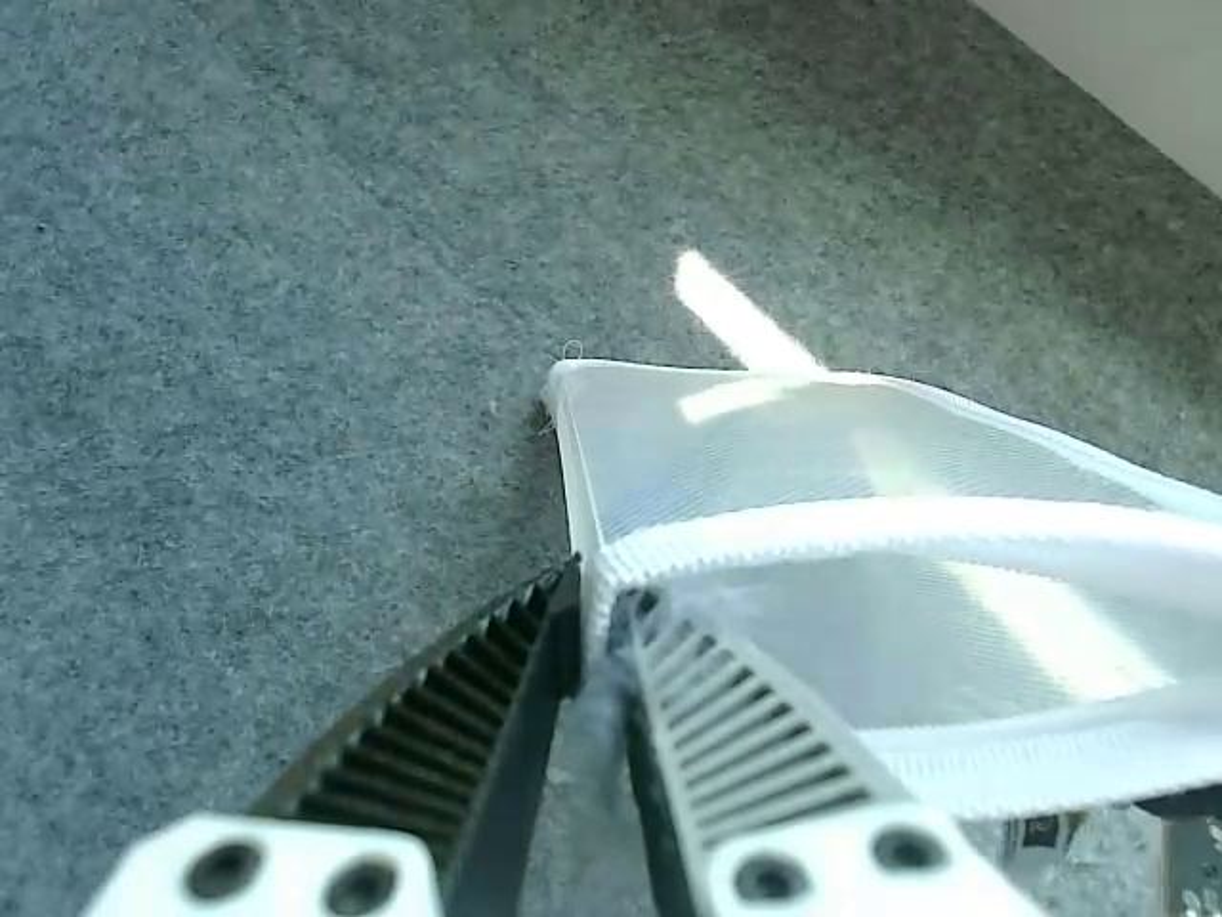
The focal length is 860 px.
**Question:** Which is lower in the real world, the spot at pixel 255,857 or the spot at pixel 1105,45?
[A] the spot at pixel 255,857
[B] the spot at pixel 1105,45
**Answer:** [B]

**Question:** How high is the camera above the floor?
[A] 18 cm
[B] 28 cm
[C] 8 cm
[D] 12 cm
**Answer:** [B]

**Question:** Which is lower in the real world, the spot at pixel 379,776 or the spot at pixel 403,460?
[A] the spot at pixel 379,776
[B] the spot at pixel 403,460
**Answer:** [B]

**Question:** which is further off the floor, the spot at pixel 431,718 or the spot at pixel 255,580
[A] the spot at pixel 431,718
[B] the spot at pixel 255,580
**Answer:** [A]

